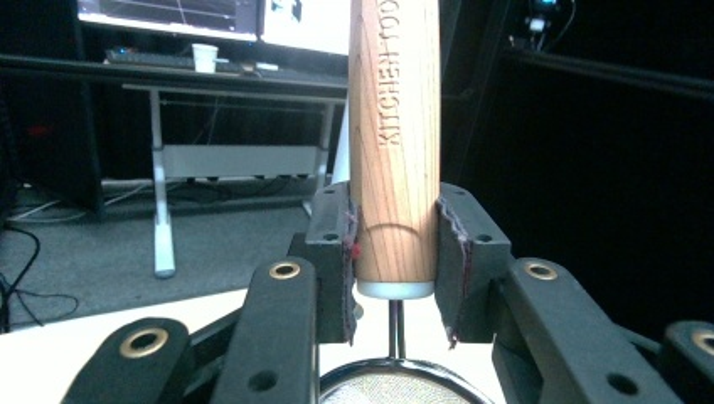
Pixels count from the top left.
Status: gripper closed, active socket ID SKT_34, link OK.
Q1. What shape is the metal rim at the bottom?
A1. The metal rim is round.

Q2. Please report the distance between the lens and the handle at (396, 152). Answer in cm. Answer in a sentence.
A2. The handle at (396, 152) appears at a camera distance of 9.2 cm.

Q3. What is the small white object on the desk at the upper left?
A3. A cup

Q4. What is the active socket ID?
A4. The active socket ID is SKT_34.

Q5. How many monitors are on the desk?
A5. There are two monitors on the desk.

